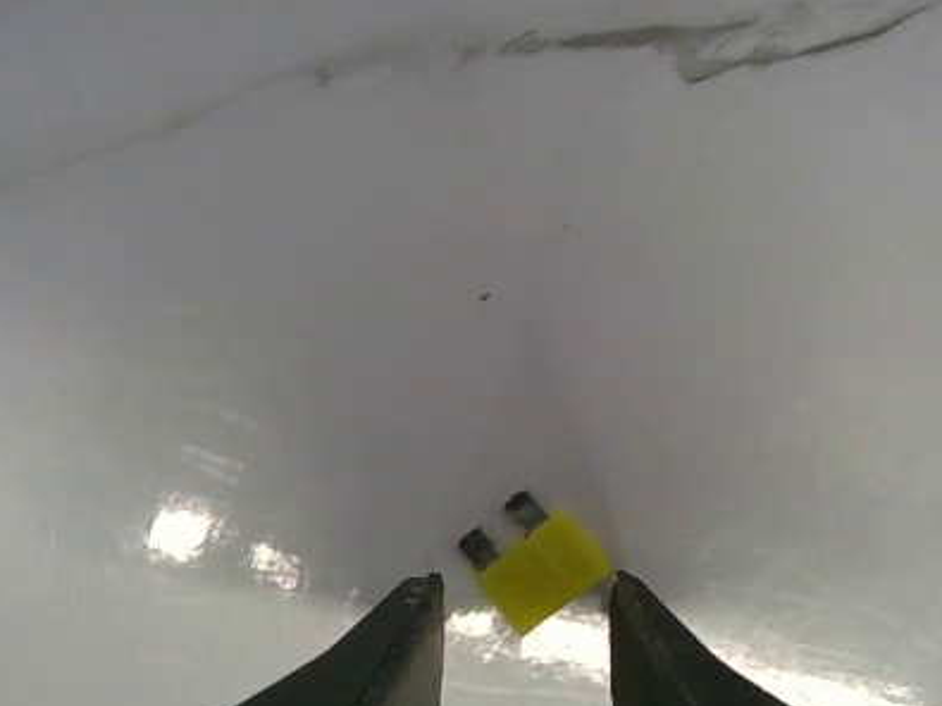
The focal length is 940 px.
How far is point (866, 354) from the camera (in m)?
0.138
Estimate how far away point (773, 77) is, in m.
0.125
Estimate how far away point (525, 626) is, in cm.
15.5
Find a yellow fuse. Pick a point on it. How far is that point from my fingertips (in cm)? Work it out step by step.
Where the fingertips would meet: pixel (485, 588), depth ≈ 15.0 cm
Yellow fuse: pixel (559, 561), depth ≈ 15.1 cm
Forward = object depth - fingertip depth = 15.1 - 15.0 = 0.1 cm
Right of the fingertips ≈ 1.2 cm
Down from the fingertips ≈ -0.4 cm
Total distance = √(forward² + right² + down²) = √(0.1² + 1.2² + (-0.4)²) = 1.3 cm
